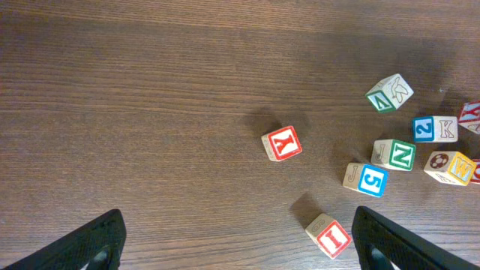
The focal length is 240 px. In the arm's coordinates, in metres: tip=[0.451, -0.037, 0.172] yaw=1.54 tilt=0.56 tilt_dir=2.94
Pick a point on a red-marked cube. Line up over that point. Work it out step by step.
Red-marked cube: pixel (280, 141)
Spot straight below the gripper: (222, 181)
Gap right in the image ≈ 0.058 m
Gap up in the image ≈ 0.044 m
Image right, in the arm's axes = (cos(yaw), sin(yaw)) = (cos(1.54), sin(1.54)) = (0.031, 1.000)
Image up, in the arm's axes = (-sin(yaw), cos(yaw)) = (-1.000, 0.031)
Move = gap right × image right + gap up × image up = 0.058 × (0.031, 1.000) + 0.044 × (-1.000, 0.031) = (-0.042, 0.059) m
Target = tip + move = (0.451, -0.037) + (-0.042, 0.059) = (0.409, 0.022) m
Length of the move = √((-0.042)² + 0.059²) = 0.072 m
Already lined up (within 0.02 m)? 0.072 ≥ 0.02, so no
